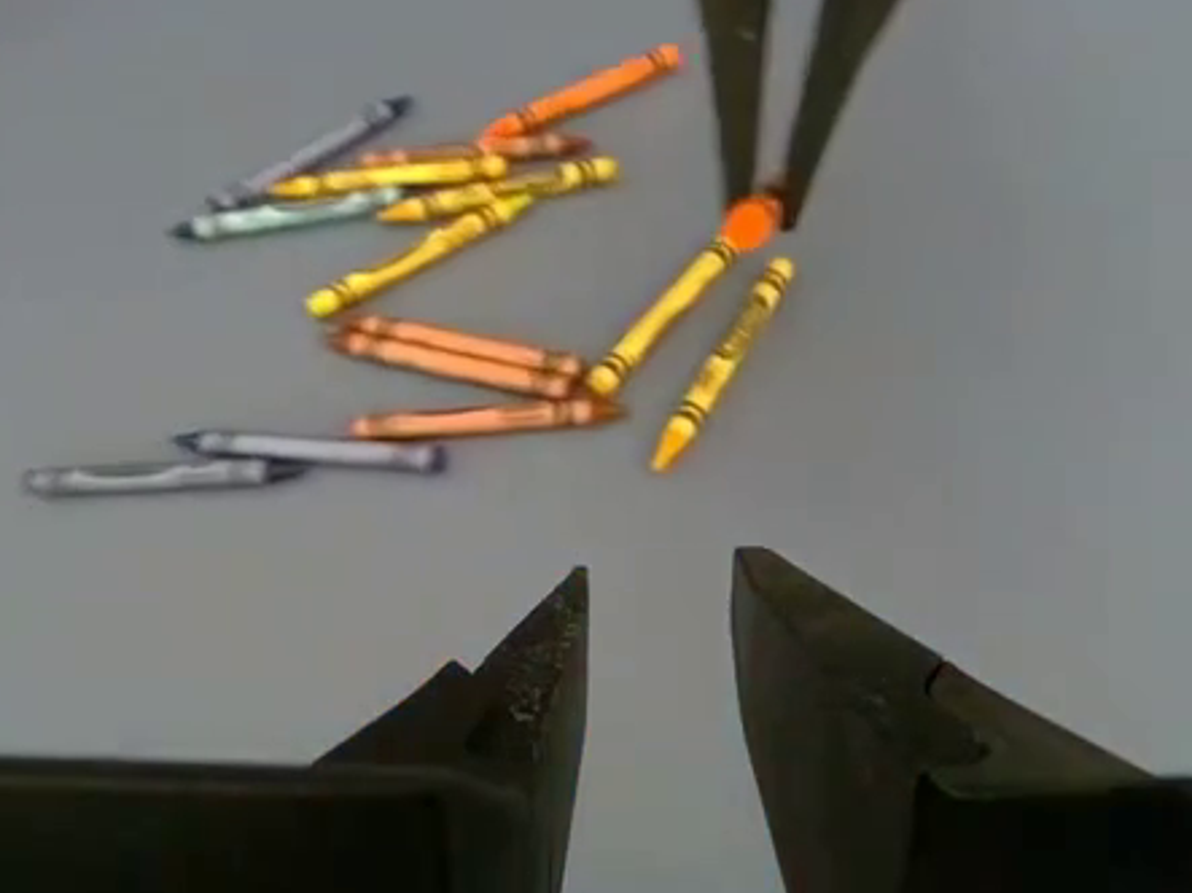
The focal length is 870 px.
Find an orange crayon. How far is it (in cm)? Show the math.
Pixel: (617, 79)
Opposite edges: (480, 140), (679, 52)
Size in the image = √((679 - 480)² + (140 - 52)²) = 218 px
Actual size ≈ 9.1 cm
Depth = focal length · actual size / size in the image = 870 · 9.1 / 218 = 36.3 cm
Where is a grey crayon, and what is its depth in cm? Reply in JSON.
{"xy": [383, 111], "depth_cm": 35.1}
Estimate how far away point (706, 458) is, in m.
0.28
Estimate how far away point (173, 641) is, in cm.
26.5
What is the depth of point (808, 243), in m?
0.32
